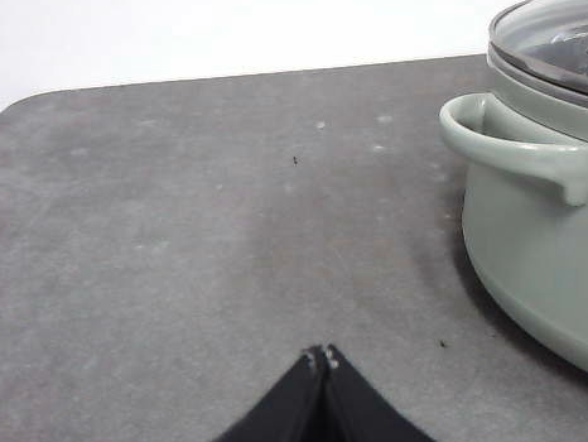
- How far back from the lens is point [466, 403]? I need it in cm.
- 25.8 cm.
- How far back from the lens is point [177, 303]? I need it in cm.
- 34.5 cm.
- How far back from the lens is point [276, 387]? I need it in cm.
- 10.6 cm.
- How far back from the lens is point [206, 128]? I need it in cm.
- 60.0 cm.
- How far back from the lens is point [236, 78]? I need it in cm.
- 74.8 cm.
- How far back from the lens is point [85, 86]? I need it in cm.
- 76.4 cm.
